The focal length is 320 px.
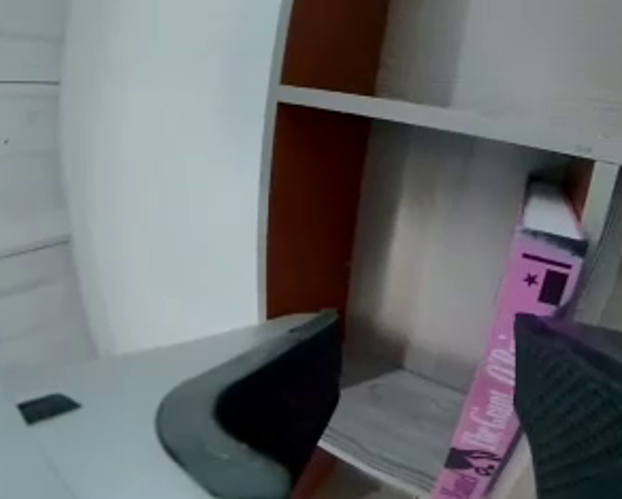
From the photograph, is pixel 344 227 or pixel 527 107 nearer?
pixel 527 107

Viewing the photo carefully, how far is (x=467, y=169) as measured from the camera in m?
0.260

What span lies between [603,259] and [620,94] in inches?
5.49

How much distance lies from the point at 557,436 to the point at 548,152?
23.0cm

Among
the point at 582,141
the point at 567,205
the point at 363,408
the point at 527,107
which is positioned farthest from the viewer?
the point at 363,408

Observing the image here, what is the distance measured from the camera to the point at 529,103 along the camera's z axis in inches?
7.93

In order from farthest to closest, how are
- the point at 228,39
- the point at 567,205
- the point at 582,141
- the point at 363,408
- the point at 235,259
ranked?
the point at 235,259, the point at 228,39, the point at 363,408, the point at 567,205, the point at 582,141

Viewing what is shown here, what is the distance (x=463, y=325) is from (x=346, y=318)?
15.1 centimetres

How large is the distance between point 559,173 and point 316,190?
0.214 meters

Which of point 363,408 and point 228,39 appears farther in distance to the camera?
point 228,39

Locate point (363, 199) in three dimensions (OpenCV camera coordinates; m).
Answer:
(0.055, -0.053, 0.345)

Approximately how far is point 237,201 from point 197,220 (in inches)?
5.29

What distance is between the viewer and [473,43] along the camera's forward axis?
213 mm

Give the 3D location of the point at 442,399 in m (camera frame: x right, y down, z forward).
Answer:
(0.135, 0.177, 0.345)

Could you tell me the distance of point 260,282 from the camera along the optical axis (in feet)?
0.939

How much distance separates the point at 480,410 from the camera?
15.2cm

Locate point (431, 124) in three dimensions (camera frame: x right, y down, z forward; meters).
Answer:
(0.058, -0.061, 0.144)

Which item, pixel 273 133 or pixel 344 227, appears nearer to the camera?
pixel 273 133

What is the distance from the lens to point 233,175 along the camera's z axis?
0.487 meters

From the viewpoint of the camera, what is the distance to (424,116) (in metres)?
0.145

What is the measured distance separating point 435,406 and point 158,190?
0.621 m

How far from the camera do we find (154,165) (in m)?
0.659

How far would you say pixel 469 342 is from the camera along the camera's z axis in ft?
1.060
